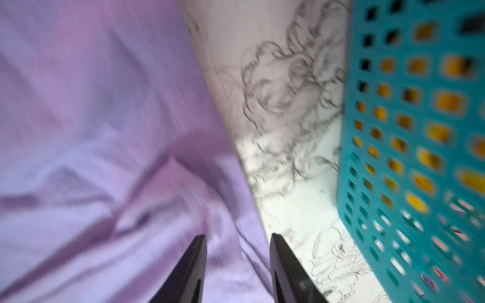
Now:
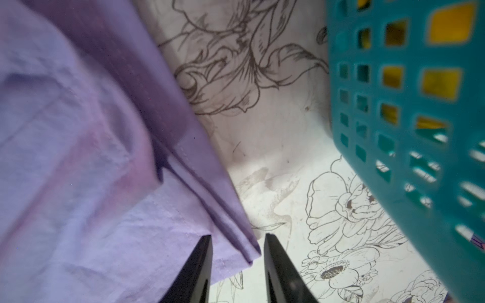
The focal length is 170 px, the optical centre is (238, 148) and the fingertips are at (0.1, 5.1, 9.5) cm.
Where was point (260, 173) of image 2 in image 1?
[286, 232]
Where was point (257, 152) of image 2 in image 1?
[286, 219]
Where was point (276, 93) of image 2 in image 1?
[304, 184]
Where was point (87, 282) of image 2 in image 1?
out of view
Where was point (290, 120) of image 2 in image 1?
[310, 199]
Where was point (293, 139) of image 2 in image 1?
[310, 210]
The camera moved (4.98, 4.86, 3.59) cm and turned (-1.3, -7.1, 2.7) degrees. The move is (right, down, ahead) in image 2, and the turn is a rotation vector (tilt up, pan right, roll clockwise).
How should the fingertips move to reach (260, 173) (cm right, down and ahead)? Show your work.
In image 1: (286, 232)
Lens distortion: small, but non-square pixels can throw off triangulation
Depth by eye ≈ 11.0 cm
Right of the camera = (x - centre x) * depth / focal length = (260 - 238) * 11.0 / 170 = 1.4 cm
Down from the camera = (y - centre y) * depth / focal length = (173 - 148) * 11.0 / 170 = 1.6 cm
From the fingertips = (right, down, depth) - fingertips = (1.4, 1.6, 11.0) - (0.1, 5.1, 9.5) = (1.3, -3.5, 1.5) cm
Between the fingers? no
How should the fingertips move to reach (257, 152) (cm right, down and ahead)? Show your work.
In image 1: (286, 219)
Lens distortion: small, but non-square pixels can throw off triangulation
Depth by eye ≈ 10.4 cm
Right of the camera = (x - centre x) * depth / focal length = (257 - 238) * 10.4 / 170 = 1.2 cm
Down from the camera = (y - centre y) * depth / focal length = (152 - 148) * 10.4 / 170 = 0.2 cm
From the fingertips = (right, down, depth) - fingertips = (1.2, 0.2, 10.4) - (0.1, 5.1, 9.5) = (1.1, -4.9, 0.9) cm
Between the fingers? no
